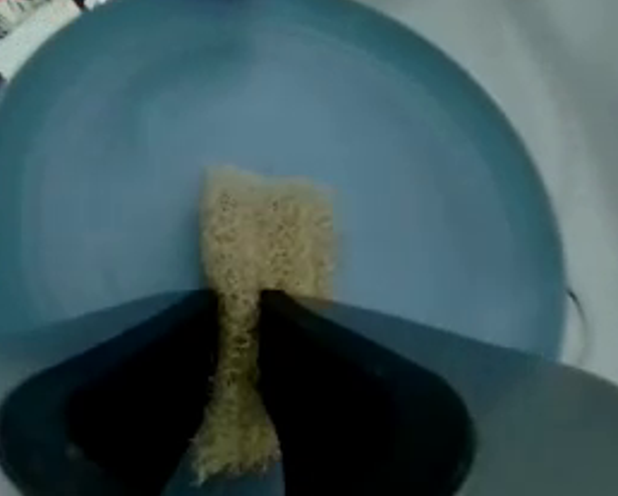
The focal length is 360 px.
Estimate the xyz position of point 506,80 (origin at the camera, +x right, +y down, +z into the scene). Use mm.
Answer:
(122, -90, 192)

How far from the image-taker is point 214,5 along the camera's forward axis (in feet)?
0.472

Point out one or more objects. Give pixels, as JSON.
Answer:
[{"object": "sponge", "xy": [262, 219]}]

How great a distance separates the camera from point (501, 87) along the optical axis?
193mm

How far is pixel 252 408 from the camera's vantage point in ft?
0.407

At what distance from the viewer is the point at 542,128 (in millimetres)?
182

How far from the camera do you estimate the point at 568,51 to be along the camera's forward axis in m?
0.152

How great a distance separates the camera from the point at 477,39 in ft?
0.656

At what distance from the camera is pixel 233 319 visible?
0.393 ft

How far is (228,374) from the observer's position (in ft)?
0.395

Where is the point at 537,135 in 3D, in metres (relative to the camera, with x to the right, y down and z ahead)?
(0.129, -0.053, 0.184)
